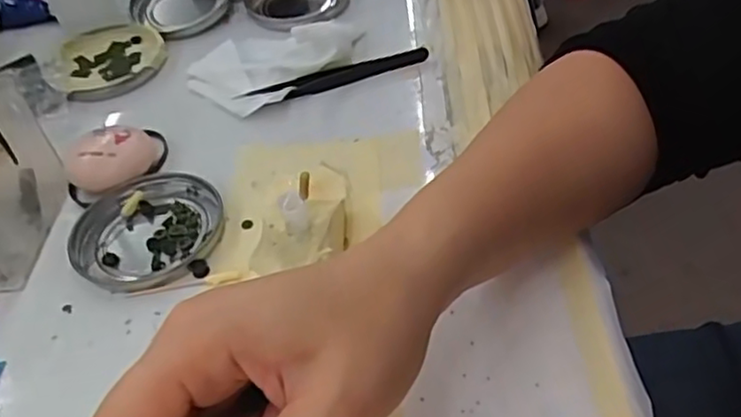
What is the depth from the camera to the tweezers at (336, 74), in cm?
44.9
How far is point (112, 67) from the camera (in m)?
0.47
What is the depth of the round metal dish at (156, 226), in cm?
36.4
